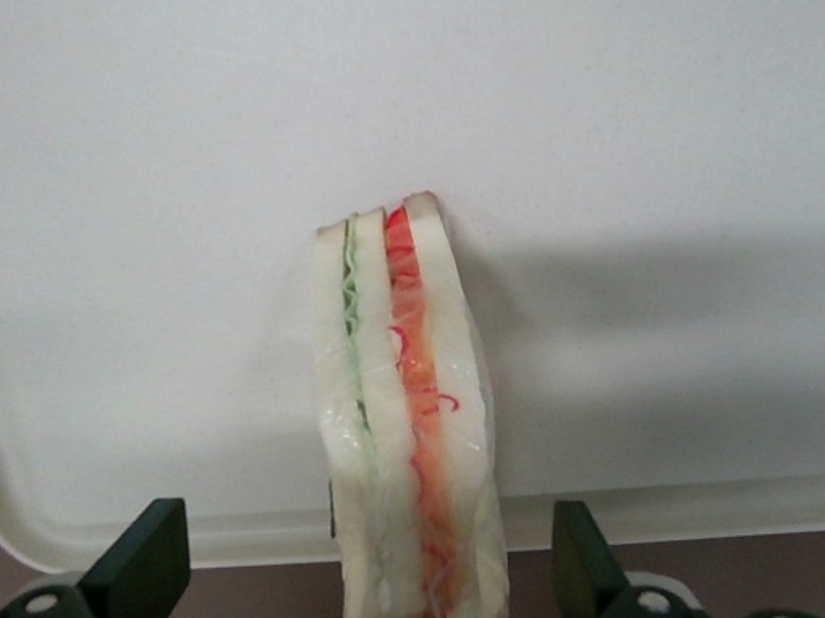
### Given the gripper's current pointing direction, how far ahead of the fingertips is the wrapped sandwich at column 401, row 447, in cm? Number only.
0.8

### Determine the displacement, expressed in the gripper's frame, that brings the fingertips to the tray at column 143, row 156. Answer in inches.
left by 3.6, then up by 3.8, then forward by 3.5

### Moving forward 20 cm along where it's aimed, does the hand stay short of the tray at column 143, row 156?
no

